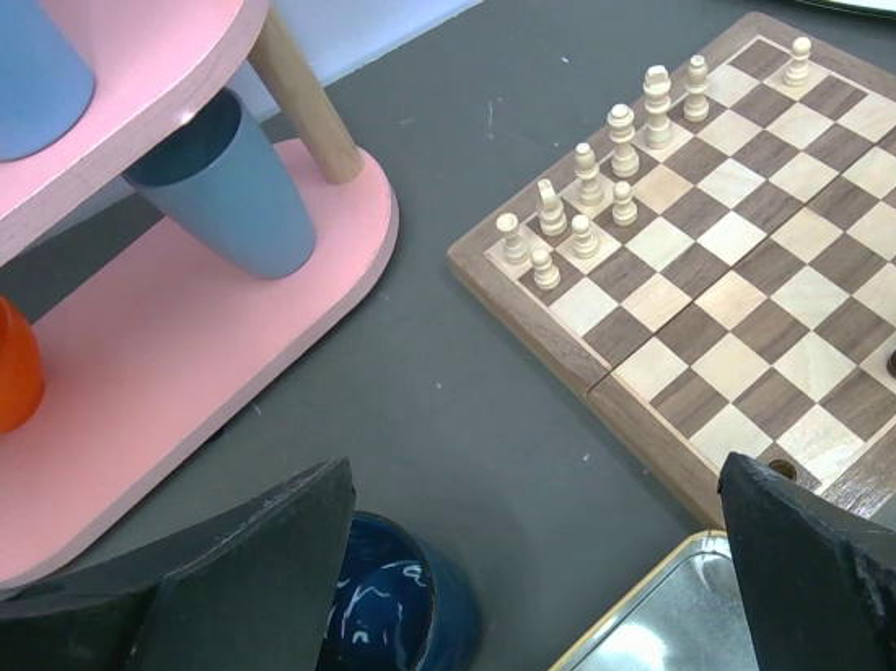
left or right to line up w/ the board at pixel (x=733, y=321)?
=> The board at pixel (x=733, y=321)? right.
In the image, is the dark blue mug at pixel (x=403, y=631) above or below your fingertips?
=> In the image, the dark blue mug at pixel (x=403, y=631) is below the fingertips.
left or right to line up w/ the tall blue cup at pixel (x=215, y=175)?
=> The tall blue cup at pixel (x=215, y=175)? left.
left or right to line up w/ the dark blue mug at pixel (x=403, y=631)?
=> The dark blue mug at pixel (x=403, y=631)? left.
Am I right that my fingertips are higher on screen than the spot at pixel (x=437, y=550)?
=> Yes.
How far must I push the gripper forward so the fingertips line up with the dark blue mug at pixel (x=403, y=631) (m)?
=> Still 0.04 m.
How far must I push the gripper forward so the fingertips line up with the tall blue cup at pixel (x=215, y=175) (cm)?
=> About 23 cm along the axis.
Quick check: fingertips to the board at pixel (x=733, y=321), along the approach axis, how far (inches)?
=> Still 7 in.
